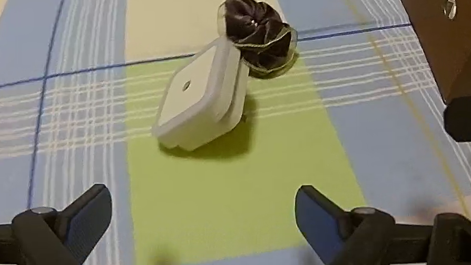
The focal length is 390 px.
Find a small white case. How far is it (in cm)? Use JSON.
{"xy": [201, 106], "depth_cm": 22.8}
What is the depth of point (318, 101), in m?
0.29
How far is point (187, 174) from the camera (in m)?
0.26
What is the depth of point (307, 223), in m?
0.12
